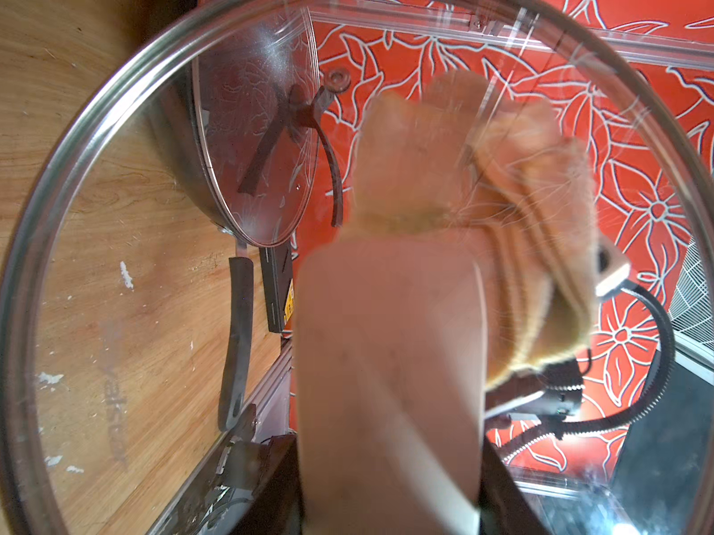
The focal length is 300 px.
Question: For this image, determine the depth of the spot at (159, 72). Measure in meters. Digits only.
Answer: 0.125

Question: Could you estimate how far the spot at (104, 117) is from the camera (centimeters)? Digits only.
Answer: 12.1

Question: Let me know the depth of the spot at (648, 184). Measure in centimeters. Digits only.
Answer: 58.0

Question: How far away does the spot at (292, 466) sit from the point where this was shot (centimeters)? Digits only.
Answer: 7.3

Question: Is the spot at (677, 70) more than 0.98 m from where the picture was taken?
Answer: Nope.

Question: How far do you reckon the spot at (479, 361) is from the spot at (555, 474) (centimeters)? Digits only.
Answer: 3.7

